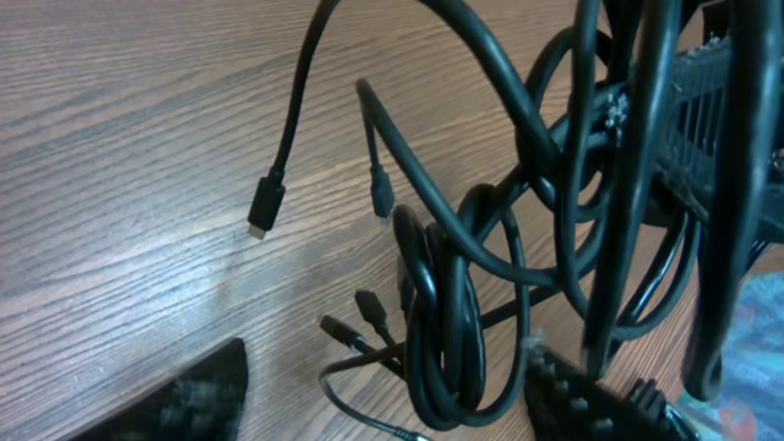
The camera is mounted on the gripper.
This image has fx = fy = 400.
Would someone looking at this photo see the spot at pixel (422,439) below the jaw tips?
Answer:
Yes.
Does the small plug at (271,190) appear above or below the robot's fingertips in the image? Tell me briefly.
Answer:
In the image, the small plug at (271,190) is above the robot's fingertips.
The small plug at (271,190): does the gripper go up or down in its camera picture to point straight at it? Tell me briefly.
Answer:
I'd say up.
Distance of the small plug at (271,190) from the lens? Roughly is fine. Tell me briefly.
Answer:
Approximately 166 mm.
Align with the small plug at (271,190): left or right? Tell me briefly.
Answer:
My answer: left.
